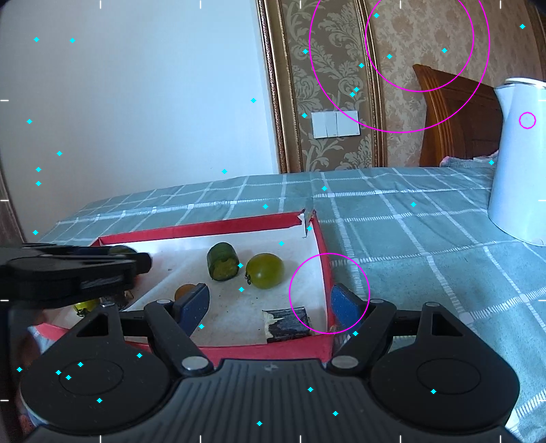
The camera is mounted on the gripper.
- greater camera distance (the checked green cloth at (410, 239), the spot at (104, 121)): the spot at (104, 121)
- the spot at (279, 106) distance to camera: 74.0 centimetres
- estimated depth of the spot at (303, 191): 49.1 centimetres
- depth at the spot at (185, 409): 4.0 centimetres
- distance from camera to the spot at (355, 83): 75.5 centimetres
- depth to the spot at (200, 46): 68.9 centimetres
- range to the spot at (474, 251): 23.9 centimetres
